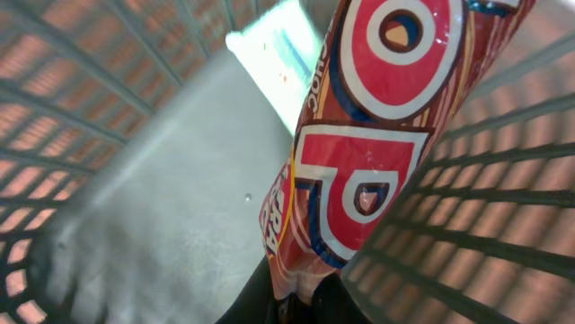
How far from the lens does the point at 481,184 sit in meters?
0.21

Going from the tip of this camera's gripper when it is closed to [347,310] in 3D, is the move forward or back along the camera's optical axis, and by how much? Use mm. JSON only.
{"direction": "back", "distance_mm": 37}

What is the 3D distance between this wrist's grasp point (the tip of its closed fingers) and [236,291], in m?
0.20

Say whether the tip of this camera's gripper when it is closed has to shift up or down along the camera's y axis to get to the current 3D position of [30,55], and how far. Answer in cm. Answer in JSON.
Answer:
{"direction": "up", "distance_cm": 8.7}

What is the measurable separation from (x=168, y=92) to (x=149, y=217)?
115mm

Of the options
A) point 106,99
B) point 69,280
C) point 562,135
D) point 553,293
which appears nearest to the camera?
point 553,293

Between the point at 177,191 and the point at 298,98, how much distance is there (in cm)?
14.1

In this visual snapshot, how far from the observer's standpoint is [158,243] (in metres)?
0.27

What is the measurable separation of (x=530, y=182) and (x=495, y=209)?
25 millimetres

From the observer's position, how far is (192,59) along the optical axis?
255 millimetres

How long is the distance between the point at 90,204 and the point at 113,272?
6.4cm

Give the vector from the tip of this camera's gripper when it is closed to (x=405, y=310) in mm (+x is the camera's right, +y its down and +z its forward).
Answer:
(72, 58, 83)

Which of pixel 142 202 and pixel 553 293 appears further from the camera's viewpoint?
pixel 142 202

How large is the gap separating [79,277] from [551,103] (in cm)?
38.7

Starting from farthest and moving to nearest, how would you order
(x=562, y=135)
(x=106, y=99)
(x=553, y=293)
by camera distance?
(x=106, y=99), (x=562, y=135), (x=553, y=293)

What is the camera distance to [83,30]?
156mm

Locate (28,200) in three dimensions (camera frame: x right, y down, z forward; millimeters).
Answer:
(-191, 28, 211)

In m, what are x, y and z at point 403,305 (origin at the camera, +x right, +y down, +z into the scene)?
(0.072, 0.090, 0.183)

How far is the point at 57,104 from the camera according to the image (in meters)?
0.17

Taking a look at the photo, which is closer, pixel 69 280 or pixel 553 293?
pixel 553 293

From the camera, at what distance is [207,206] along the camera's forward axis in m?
0.27

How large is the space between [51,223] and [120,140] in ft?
0.30

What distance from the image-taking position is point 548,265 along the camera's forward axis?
0.13m

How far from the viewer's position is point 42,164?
19.7 centimetres

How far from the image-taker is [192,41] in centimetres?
23.8

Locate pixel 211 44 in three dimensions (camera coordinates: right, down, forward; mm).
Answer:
(-70, -105, 261)
